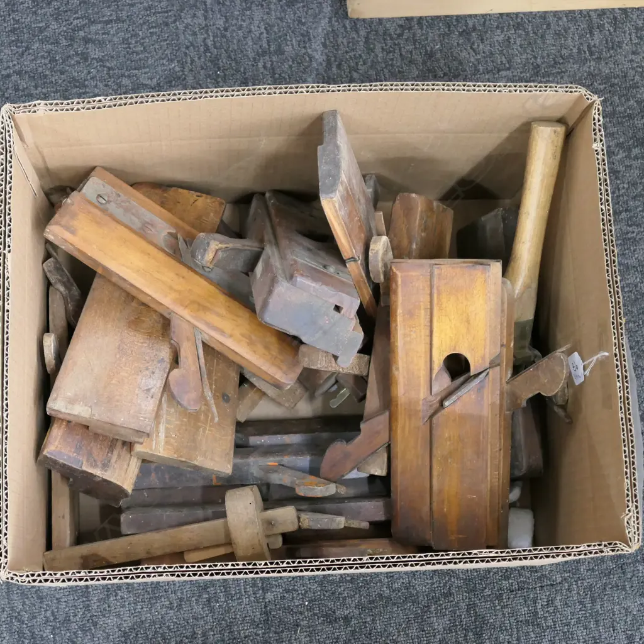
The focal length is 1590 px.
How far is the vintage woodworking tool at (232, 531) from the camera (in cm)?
136.7
